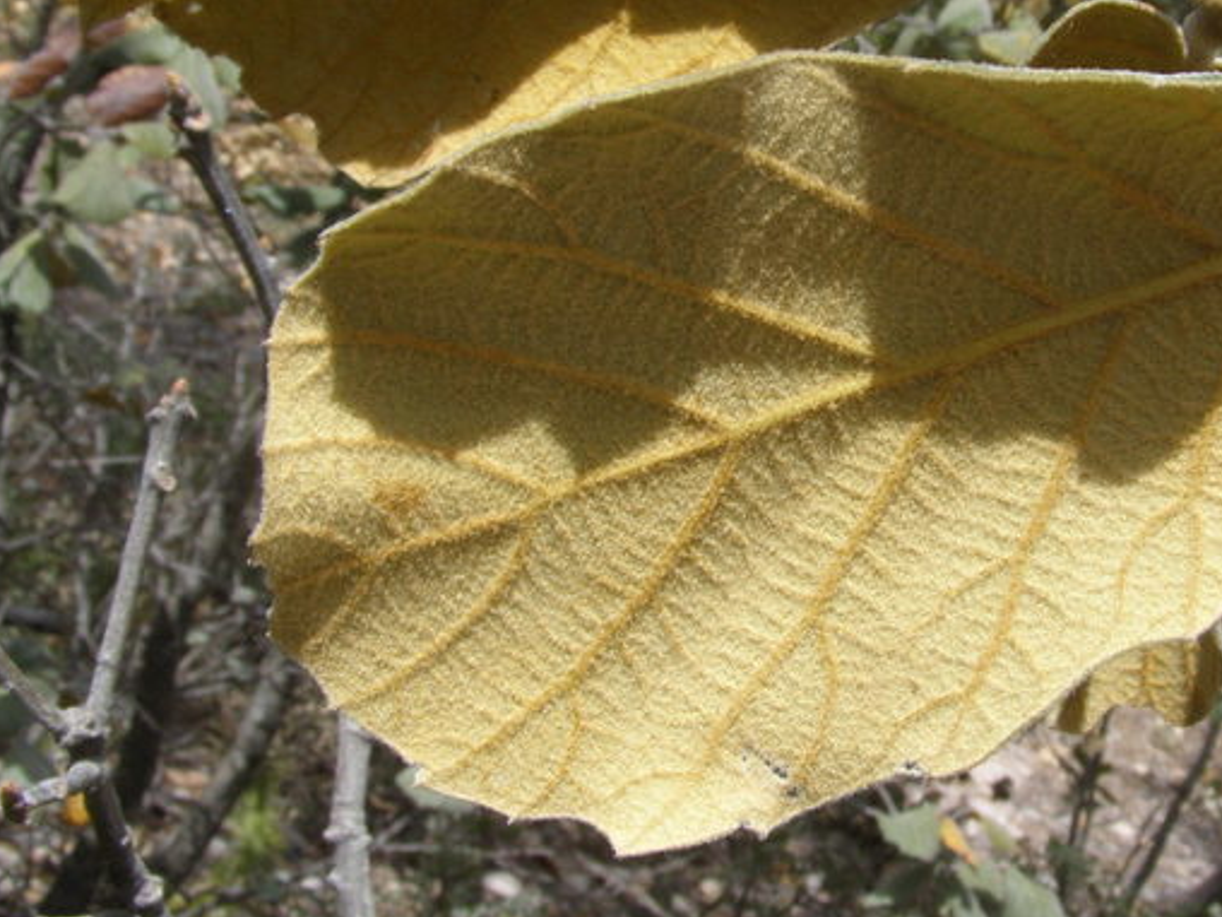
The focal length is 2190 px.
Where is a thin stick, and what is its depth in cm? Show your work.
Pixel: (135, 554)
Opposite edges: (90, 728), (181, 379)
Size in the image = √((181 − 90)² + (728 − 379)²) = 361 px
Actual size ≈ 7.0 cm
Distance = focal length × actual size ÷ size in the image = 2190 × 7.0 ÷ 361 = 42.5 cm
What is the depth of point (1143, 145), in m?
0.222
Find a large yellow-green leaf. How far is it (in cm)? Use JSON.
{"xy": [816, 422], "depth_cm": 22.7}
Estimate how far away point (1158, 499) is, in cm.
23.2
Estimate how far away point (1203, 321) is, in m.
0.230
